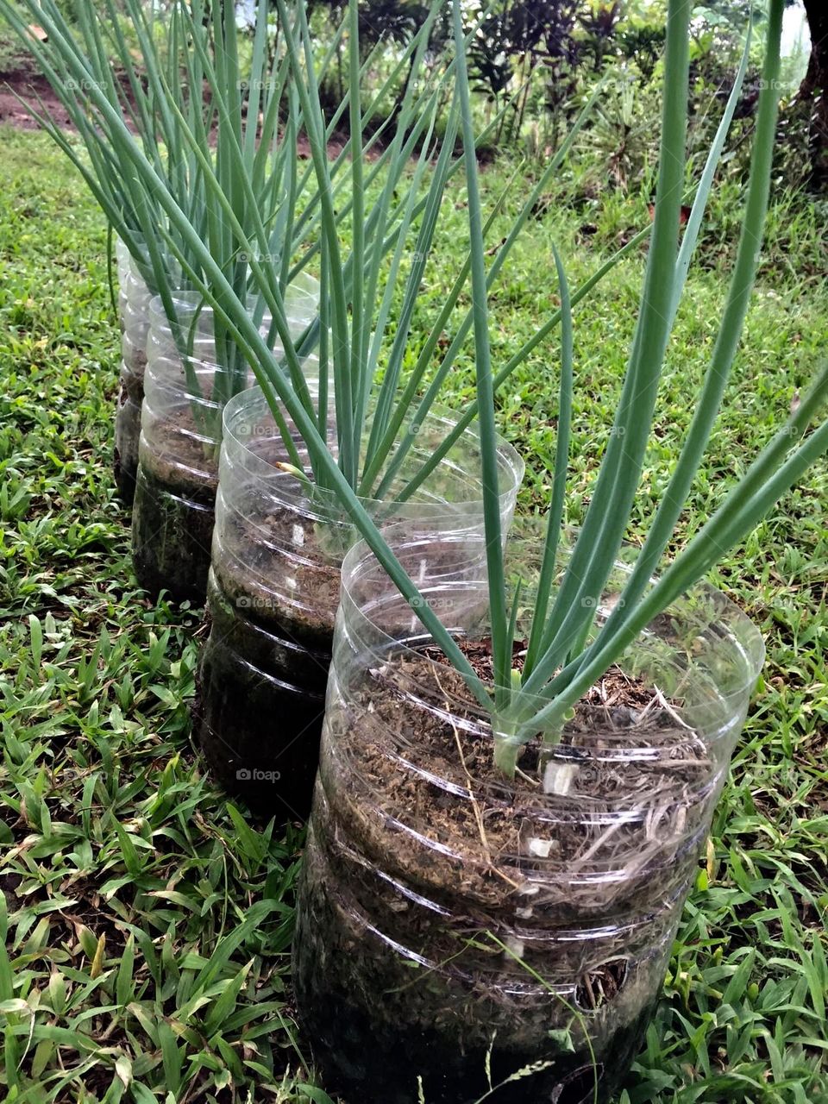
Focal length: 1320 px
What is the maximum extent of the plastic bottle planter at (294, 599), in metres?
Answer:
Roughly 0.300 metres at its longest.
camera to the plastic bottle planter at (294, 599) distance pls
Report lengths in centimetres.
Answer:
The camera is 90.4 centimetres from the plastic bottle planter at (294, 599).
